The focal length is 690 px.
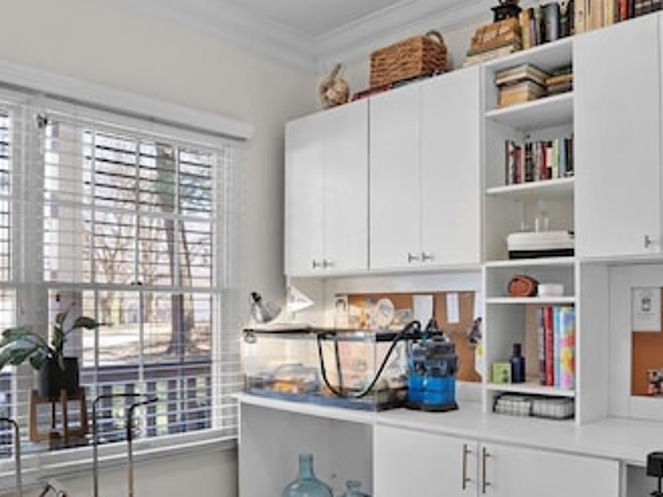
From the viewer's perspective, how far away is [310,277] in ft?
13.3

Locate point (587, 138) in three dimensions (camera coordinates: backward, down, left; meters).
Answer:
(-2.54, -0.42, -0.97)

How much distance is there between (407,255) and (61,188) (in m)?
1.59

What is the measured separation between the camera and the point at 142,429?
3.55m

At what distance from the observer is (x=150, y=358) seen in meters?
3.59

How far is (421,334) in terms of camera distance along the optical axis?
3064mm

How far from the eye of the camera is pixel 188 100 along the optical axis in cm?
377

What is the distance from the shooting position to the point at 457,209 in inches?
119

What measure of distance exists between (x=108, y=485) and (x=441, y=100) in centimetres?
240

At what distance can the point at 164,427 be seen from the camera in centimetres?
363

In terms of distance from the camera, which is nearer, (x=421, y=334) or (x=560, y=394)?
(x=560, y=394)

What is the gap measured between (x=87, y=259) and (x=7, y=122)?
0.66m

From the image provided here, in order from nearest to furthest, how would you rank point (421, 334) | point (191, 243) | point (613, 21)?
1. point (613, 21)
2. point (421, 334)
3. point (191, 243)

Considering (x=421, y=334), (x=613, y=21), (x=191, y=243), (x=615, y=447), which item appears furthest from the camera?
(x=191, y=243)

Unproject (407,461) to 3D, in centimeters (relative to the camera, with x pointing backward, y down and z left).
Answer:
(-271, 86, -31)

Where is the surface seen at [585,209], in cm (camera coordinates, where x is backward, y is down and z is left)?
(-253, -15, -96)

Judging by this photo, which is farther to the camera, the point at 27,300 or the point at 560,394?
the point at 27,300

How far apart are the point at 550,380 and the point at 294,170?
74.9 inches

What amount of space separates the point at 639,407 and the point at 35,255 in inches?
105

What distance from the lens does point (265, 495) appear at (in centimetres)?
379

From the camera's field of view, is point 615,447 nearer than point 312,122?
Yes

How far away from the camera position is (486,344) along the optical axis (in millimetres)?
2874

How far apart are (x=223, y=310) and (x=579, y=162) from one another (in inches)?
83.1
